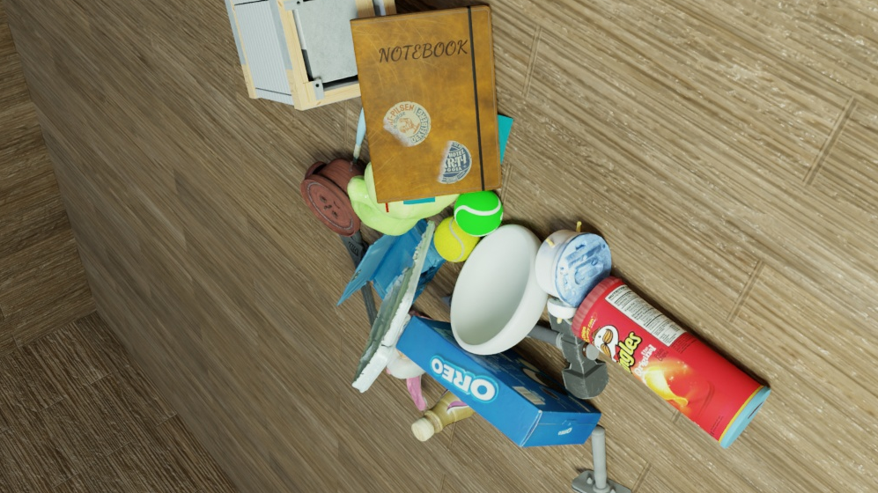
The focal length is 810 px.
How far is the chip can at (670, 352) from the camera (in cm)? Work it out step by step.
Opposite edges: (585, 296), (751, 421)
Physical size across the line of sight ≈ 23.6 cm
Apparent size = sqrt((751 - 585)^2 + (421 - 296)^2) = 208 px
Distance = focal length * physical size / apparent size = 810 * 23.6 / 208 = 91.9 cm
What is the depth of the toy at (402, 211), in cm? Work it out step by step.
Opposite edges: (351, 179), (441, 211)
Physical size across the line of sight ≈ 13.3 cm
Apparent size = sqrt((441 - 351)^2 + (211 - 179)^2) = 96 px
Distance = focal length * physical size / apparent size = 810 * 13.3 / 96 = 112.2 cm
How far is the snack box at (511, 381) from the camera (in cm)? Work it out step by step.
Opposite edges: (407, 324), (582, 443)
Physical size across the line of sight ≈ 29.3 cm
Apparent size = sqrt((582 - 407)^2 + (443 - 324)^2) = 212 px
Distance = focal length * physical size / apparent size = 810 * 29.3 / 212 = 111.9 cm
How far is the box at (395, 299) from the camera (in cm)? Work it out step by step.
Opposite edges: (429, 222), (362, 393)
Physical size across the line of sight ≈ 25.6 cm
Apparent size = sqrt((429 - 362)^2 + (393 - 222)^2) = 184 px
Distance = focal length * physical size / apparent size = 810 * 25.6 / 184 = 112.7 cm
